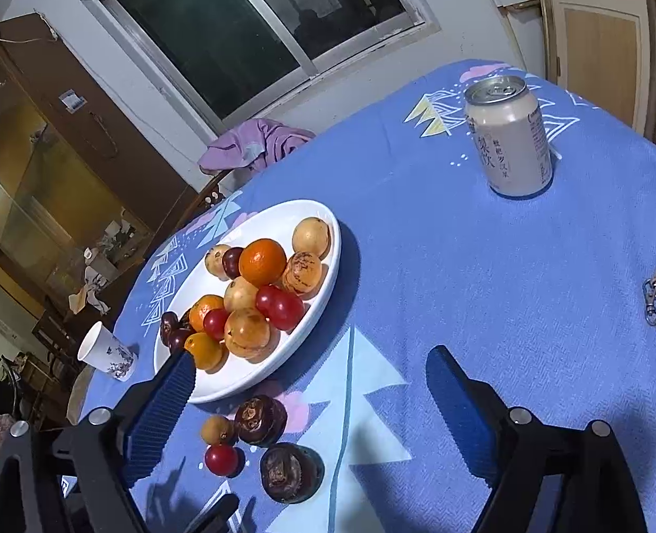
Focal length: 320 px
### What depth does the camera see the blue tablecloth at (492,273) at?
Approx. 0.208 m.

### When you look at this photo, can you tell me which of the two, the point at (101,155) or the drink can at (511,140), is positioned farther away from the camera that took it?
The point at (101,155).

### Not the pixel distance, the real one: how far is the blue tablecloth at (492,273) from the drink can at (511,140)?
Approx. 0.099 m.

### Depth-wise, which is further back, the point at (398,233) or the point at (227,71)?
The point at (227,71).

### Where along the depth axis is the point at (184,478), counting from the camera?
Approx. 0.227 m.

